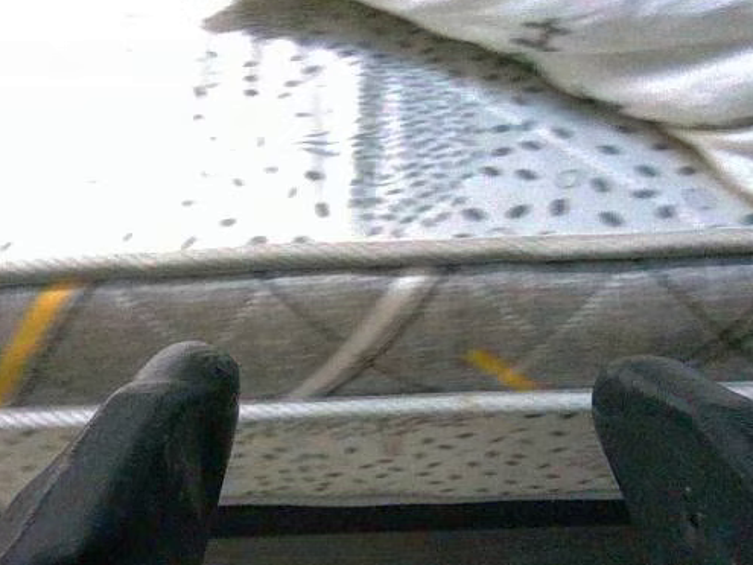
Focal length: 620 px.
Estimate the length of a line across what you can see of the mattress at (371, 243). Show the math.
Physical size ≈ 26.0 cm
Edges: (365, 8), (378, 503)
Size in pixels = √((378 − 365)² + (503 − 8)²) = 495 px
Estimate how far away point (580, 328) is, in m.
0.230
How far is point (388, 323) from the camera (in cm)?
23.3
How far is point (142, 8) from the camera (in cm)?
30.4
